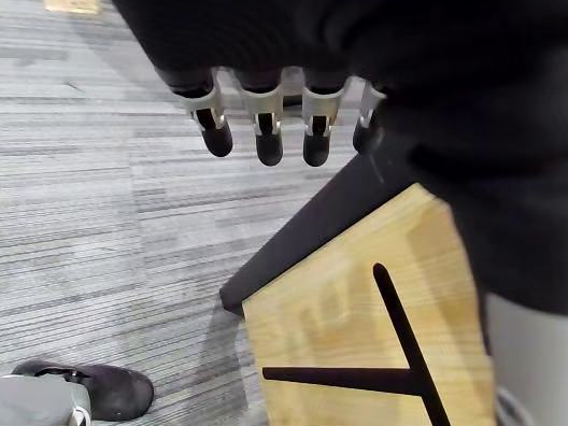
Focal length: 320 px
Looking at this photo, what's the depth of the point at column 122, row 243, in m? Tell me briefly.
The point at column 122, row 243 appears at a camera distance of 0.627 meters.
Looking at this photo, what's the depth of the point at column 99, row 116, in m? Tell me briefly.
The point at column 99, row 116 appears at a camera distance of 0.709 meters.
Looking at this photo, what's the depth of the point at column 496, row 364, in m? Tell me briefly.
The point at column 496, row 364 appears at a camera distance of 0.074 meters.
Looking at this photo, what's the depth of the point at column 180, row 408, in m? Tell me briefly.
The point at column 180, row 408 appears at a camera distance of 0.569 meters.
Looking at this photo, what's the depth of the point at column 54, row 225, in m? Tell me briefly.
The point at column 54, row 225 appears at a camera distance of 0.600 meters.
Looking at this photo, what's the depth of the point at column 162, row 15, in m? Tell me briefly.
The point at column 162, row 15 appears at a camera distance of 0.065 meters.
